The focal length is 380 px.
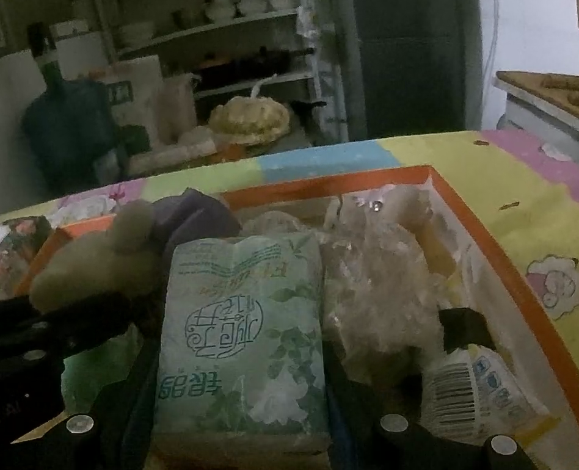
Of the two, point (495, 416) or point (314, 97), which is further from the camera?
point (314, 97)

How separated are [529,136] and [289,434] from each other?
44.8 cm

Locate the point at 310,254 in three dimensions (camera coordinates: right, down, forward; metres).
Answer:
(0.007, 0.007, 0.125)

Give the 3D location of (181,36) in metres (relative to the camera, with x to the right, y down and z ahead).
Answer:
(-0.517, -1.024, 1.673)

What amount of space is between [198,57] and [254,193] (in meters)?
1.92

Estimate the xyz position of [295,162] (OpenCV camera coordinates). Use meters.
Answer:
(0.007, -0.074, 0.380)

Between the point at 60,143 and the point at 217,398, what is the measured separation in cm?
100.5

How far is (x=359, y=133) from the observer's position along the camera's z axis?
6.453 feet

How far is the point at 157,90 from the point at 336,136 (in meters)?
1.28

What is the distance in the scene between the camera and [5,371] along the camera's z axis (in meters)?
0.07

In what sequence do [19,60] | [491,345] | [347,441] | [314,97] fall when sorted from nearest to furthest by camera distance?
[347,441] → [491,345] → [19,60] → [314,97]

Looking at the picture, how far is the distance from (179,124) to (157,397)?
4.592 ft

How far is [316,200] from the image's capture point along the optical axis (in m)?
0.27

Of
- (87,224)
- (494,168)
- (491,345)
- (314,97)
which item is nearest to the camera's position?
(491,345)

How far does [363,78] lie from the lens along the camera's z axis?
5.500 feet

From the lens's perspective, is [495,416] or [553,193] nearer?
[495,416]

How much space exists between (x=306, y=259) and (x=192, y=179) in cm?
28.4

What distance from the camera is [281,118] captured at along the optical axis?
1.18 m

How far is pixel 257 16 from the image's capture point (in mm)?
1601

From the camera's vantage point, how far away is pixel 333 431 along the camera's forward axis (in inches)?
3.37

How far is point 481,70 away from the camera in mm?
1745

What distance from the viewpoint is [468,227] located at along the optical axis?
212 millimetres

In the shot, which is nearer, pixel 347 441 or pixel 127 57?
pixel 347 441
